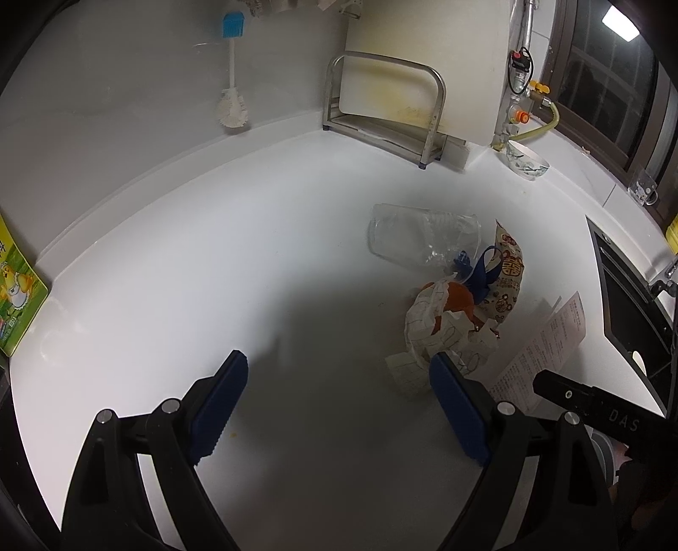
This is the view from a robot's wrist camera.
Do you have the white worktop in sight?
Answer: yes
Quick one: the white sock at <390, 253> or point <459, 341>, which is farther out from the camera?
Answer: I don't see a white sock.
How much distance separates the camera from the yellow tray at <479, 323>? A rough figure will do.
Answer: This image doesn't seem to have a yellow tray in it.
